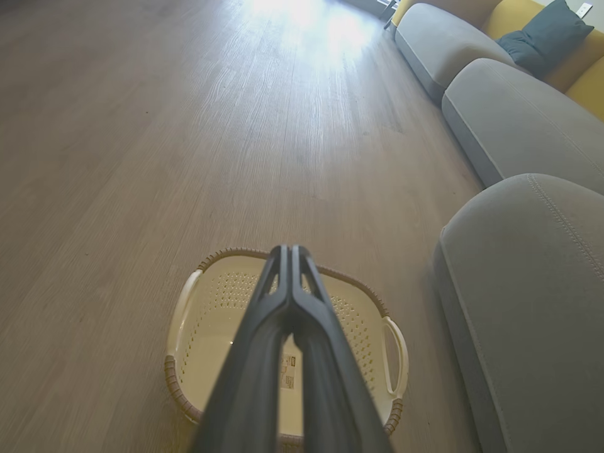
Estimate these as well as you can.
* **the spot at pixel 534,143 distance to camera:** 100.6 centimeters.
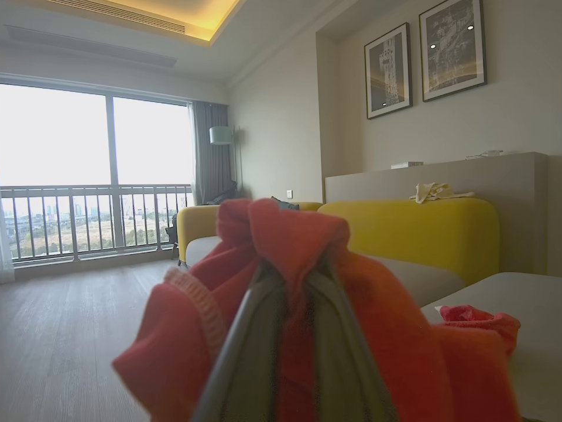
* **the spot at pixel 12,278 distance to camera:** 276.1 centimeters.
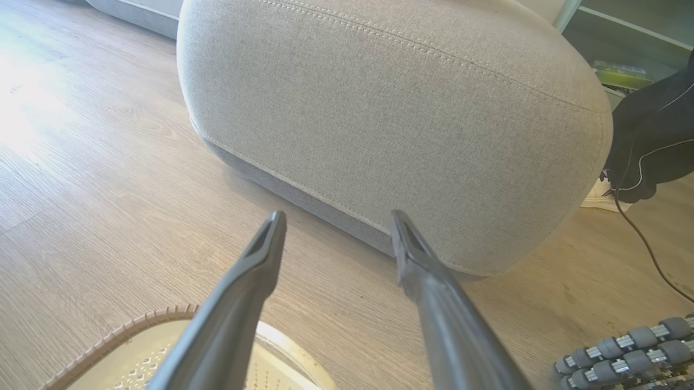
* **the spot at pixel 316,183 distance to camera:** 37.6 centimeters.
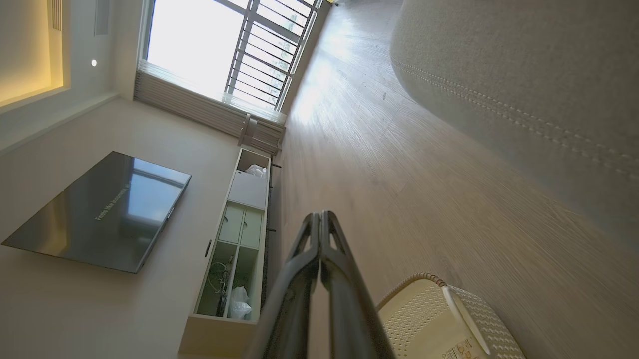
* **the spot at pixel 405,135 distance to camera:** 86.9 centimeters.
